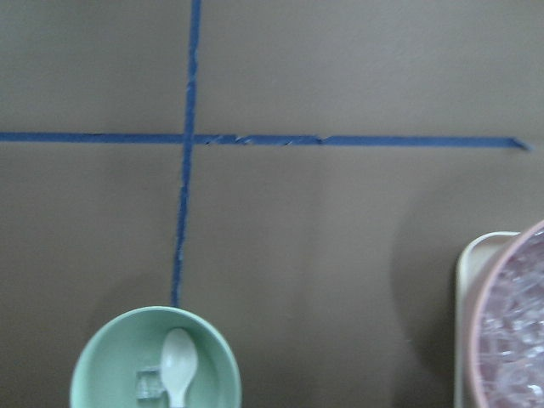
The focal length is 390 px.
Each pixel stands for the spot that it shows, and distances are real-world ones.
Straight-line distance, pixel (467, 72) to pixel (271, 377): 0.339 m.
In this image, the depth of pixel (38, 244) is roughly 0.388 m.
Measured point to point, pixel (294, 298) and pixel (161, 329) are 0.121 m apart.
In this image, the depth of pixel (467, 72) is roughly 0.374 m.
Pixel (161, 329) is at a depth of 0.347 m.
